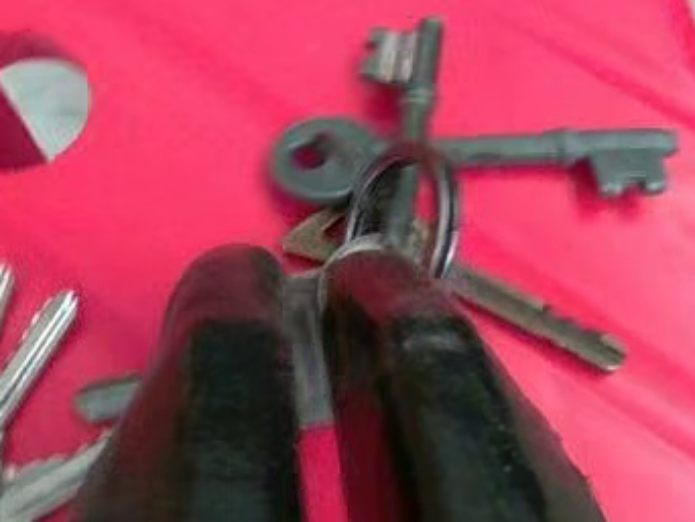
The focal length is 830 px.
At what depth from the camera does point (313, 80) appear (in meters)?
0.15

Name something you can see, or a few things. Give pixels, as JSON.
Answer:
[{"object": "dark ring", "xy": [405, 198]}]

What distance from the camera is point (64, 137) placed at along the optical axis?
0.504ft

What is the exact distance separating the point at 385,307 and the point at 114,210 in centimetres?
8.1

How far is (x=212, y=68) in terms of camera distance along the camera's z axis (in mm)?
152

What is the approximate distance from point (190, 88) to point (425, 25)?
4.5 centimetres

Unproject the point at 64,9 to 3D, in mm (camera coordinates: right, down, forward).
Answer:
(-57, -51, 158)

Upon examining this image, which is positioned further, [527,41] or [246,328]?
[527,41]

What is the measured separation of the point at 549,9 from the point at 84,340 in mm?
105

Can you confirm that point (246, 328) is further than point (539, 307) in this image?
No

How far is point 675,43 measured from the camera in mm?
154

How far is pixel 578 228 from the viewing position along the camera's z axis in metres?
0.14

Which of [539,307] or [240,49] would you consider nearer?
[539,307]

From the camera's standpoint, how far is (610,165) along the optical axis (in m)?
0.14

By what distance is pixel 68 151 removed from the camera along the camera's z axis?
147 millimetres

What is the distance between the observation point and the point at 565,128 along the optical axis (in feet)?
0.46

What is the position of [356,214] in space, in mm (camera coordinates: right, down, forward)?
(1, -8, 132)
